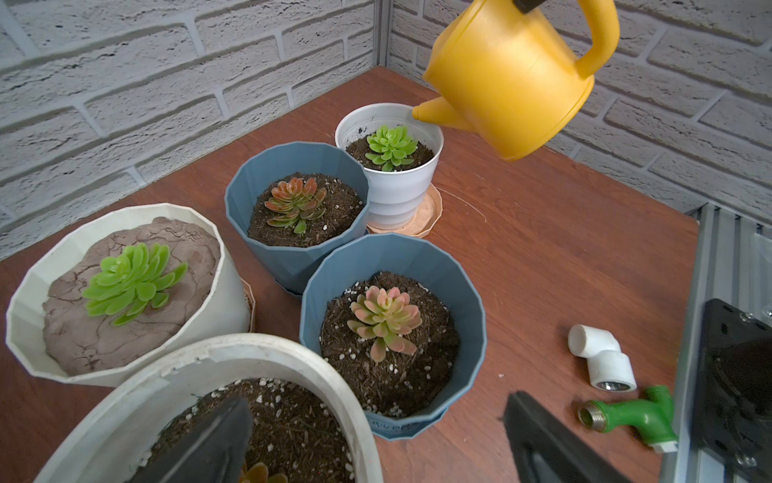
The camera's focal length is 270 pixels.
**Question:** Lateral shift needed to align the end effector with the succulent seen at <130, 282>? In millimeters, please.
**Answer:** 185 mm left

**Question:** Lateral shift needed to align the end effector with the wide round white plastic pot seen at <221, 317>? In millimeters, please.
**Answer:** 127 mm left

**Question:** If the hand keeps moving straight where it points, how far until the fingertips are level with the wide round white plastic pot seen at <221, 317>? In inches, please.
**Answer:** 4.3 in

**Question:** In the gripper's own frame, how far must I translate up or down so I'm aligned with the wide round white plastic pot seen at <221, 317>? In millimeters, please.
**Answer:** 56 mm down

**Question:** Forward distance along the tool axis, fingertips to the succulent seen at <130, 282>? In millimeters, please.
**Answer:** 106 mm

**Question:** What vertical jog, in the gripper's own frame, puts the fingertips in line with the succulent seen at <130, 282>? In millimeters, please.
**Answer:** 23 mm down

